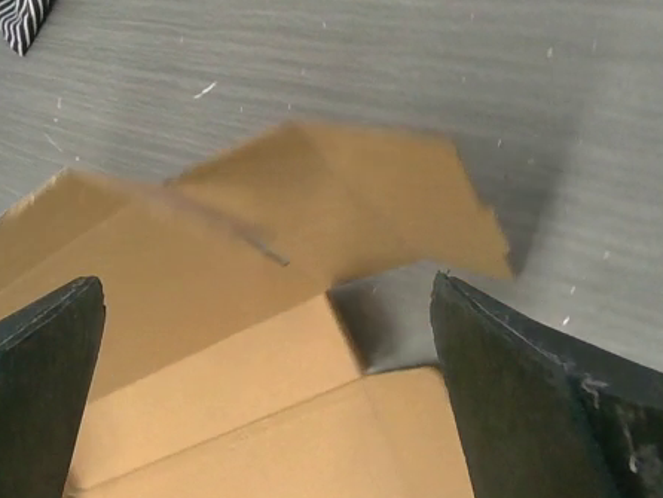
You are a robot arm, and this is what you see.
Seen from the camera, of the surface at x=342, y=60 and the surface at x=284, y=269 the further one is the surface at x=342, y=60.
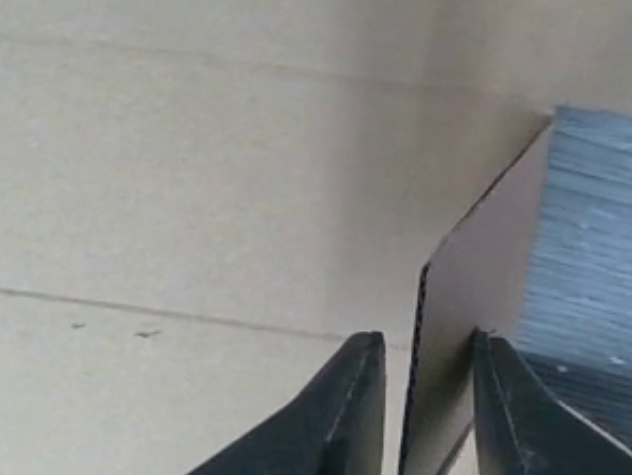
Seen from the camera, of the surface at x=271, y=197 and the surface at x=95, y=381 the further one is the surface at x=95, y=381.
